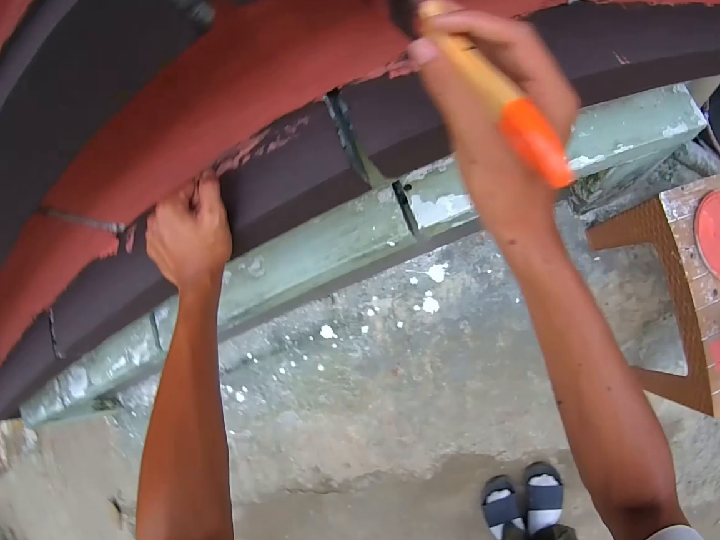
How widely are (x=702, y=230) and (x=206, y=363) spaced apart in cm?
78.2

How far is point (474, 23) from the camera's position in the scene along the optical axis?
16.6 cm

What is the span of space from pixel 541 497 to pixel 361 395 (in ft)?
2.057

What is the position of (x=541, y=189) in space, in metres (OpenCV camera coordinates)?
(0.101, -0.048, 0.196)

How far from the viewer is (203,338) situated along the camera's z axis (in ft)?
1.066

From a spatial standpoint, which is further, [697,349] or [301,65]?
[697,349]

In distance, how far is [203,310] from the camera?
0.336m

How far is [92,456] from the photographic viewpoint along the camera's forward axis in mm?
1443

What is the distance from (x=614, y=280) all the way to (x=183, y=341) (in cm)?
104.9

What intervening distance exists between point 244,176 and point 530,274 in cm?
30.9

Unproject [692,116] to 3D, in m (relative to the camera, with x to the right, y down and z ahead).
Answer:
(0.581, -0.301, 0.454)

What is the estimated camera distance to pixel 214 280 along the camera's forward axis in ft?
1.210

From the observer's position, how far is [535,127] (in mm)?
166

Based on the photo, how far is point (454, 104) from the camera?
0.643ft

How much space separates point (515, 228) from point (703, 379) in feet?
2.091

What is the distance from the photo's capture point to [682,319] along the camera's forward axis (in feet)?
1.740

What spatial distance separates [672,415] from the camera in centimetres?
78.8

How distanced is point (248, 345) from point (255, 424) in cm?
28.6

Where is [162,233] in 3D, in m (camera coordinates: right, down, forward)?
(-0.204, -0.041, 0.357)
